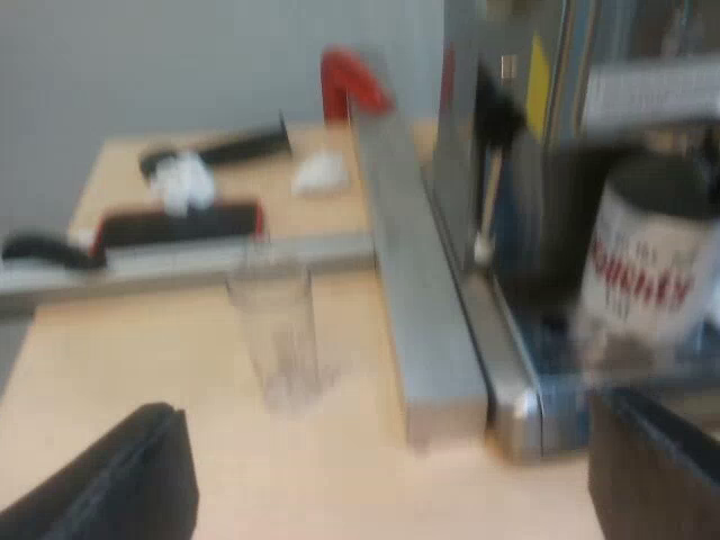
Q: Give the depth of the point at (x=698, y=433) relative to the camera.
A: around 9.6 centimetres
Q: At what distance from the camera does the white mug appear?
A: around 38.8 centimetres
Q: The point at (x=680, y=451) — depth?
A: around 9.0 centimetres
